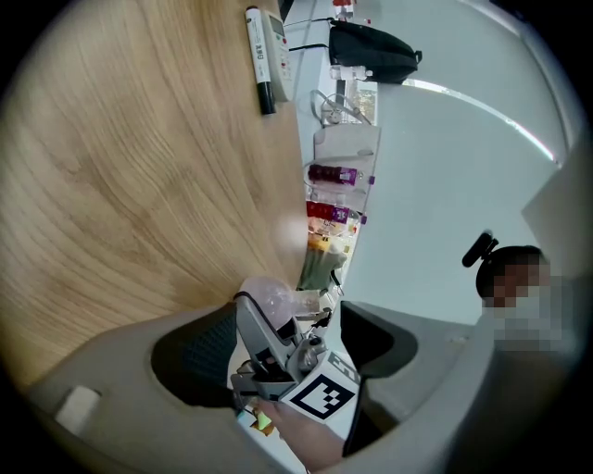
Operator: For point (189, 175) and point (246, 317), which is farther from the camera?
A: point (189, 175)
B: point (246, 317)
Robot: B
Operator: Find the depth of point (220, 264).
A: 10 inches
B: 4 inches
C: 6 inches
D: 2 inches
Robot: C
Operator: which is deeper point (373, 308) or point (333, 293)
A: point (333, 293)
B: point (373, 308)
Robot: A
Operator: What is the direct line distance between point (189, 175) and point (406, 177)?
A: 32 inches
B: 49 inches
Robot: A
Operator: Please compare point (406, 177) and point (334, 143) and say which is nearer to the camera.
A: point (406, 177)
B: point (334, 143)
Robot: B
